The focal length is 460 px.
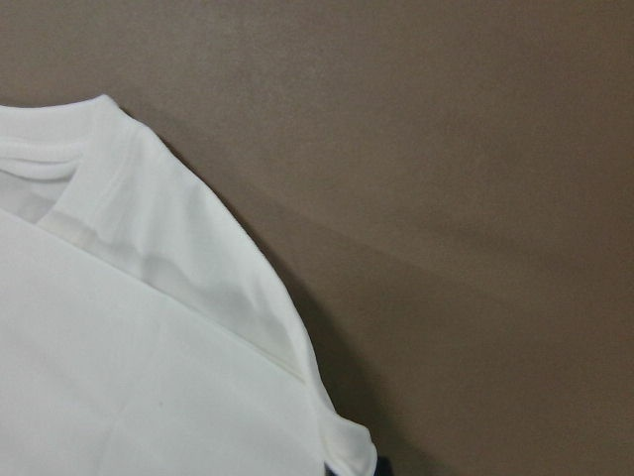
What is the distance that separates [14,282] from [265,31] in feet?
0.562

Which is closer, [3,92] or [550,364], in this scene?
[550,364]

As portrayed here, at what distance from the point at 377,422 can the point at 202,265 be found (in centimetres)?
9.6

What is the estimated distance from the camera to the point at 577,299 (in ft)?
0.514

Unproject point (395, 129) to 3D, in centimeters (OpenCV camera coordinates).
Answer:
(3.0, -4.2, 17.8)

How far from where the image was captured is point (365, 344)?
0.177 metres

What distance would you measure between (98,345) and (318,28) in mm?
171

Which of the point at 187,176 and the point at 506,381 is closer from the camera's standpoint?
the point at 506,381

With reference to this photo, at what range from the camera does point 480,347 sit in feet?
0.541

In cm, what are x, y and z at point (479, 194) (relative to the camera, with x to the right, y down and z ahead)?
(5.9, -1.5, 16.8)

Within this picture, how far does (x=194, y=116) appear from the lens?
8.06 inches

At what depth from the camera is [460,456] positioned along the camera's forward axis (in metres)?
0.165

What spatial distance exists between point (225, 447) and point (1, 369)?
0.415 feet

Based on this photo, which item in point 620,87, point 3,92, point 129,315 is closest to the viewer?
point 620,87

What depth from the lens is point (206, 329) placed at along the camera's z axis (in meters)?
0.195

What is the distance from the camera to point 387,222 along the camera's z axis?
0.579 feet

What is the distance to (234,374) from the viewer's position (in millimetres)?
189

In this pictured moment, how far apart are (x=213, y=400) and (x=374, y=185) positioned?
111 millimetres

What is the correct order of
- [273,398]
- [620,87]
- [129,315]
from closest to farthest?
[620,87]
[273,398]
[129,315]

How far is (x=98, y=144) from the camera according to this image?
21.3 cm

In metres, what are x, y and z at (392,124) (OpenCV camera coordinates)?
(0.029, -0.044, 0.179)

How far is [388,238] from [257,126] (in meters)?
0.074
